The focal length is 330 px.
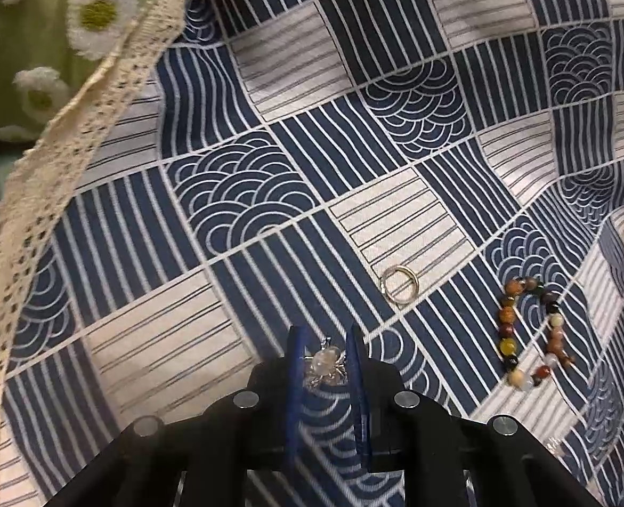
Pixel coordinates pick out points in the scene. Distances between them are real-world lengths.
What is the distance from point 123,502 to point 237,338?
0.106 m

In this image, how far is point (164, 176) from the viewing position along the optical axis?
17.8 cm

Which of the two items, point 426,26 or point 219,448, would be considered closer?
point 219,448

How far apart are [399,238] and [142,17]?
191 mm

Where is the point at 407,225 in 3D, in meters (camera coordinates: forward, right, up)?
(0.195, 0.058, 0.017)

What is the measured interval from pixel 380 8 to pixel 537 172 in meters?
0.194

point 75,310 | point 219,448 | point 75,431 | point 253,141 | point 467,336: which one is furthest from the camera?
point 253,141

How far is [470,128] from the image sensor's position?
8.96 inches

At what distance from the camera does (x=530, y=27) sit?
6.06 inches

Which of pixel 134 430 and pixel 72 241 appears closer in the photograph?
pixel 134 430

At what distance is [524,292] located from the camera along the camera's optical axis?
0.192 meters

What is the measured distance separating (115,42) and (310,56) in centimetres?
13.4

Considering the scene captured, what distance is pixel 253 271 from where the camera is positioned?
16.5 cm

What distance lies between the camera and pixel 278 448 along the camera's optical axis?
6.7cm

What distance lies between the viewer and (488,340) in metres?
0.172

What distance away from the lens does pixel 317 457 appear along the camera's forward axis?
0.432 ft

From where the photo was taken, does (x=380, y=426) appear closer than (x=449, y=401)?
Yes

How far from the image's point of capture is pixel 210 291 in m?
0.156

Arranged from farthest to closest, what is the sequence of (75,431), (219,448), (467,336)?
(467,336) > (75,431) > (219,448)

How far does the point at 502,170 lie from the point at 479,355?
0.525 feet

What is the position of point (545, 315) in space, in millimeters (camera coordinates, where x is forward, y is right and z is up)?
(188, 165, -44)

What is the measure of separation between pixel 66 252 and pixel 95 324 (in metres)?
0.043

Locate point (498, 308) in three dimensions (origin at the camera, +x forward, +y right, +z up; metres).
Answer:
(0.182, 0.118, -0.035)
